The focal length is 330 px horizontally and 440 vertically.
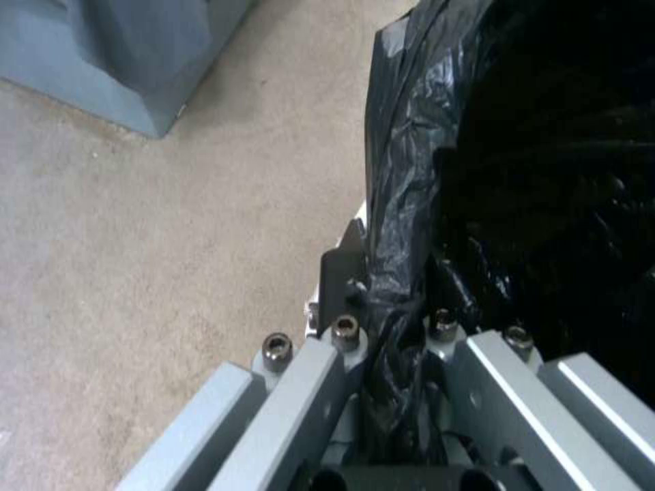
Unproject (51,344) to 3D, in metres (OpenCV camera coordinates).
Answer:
(-0.374, 0.098, 0.443)

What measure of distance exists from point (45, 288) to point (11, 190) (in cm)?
17.3

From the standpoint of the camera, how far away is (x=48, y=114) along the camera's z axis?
60.2cm

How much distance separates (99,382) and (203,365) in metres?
0.135

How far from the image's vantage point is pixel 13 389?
420 millimetres

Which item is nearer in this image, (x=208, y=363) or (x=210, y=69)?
(x=208, y=363)

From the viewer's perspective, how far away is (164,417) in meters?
0.403

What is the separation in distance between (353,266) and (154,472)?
7.9 centimetres

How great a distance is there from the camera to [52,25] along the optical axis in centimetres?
46.0

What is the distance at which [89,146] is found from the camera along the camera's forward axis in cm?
57.4

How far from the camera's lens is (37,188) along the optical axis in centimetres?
53.9

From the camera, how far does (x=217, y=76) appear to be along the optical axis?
2.107 ft

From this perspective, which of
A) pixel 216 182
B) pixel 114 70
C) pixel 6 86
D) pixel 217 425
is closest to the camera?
pixel 217 425

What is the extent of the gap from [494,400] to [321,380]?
4.1 cm

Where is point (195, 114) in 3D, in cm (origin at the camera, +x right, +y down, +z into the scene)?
(-24.2, -18.2, 60.3)

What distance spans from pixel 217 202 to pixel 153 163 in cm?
13.4

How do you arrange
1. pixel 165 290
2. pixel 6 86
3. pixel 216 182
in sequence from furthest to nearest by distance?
pixel 6 86 → pixel 216 182 → pixel 165 290

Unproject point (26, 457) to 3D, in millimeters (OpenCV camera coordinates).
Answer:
(-360, 187, 390)

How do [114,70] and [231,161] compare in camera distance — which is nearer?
[114,70]

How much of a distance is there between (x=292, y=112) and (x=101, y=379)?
42.7 cm

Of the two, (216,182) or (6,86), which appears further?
(6,86)

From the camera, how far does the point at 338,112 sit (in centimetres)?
59.8

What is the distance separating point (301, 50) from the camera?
669mm
